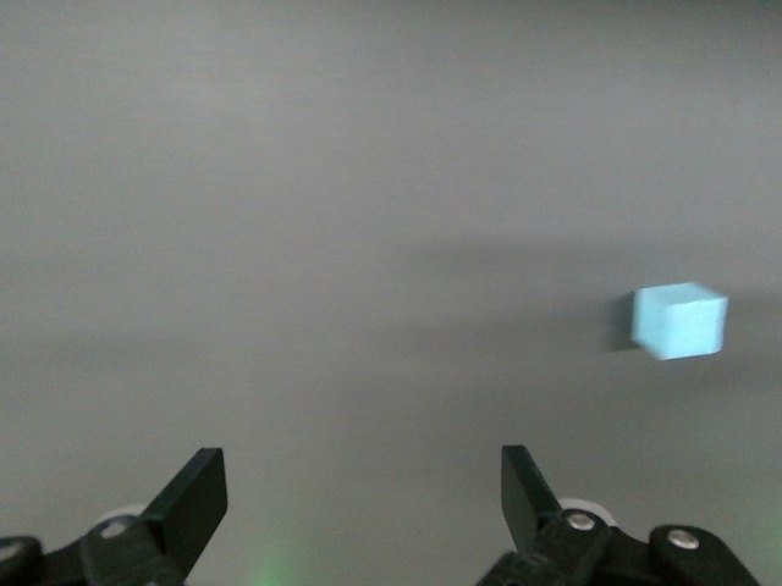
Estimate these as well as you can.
> Distance the end effector must still advance to come level with the light blue block?
12.7 inches.
> To center the gripper's aim on the light blue block, which vertical direction in the camera picture?
Up.
> How far to the left or right of where the gripper is pointing is the light blue block?
Right by 11.9 inches.
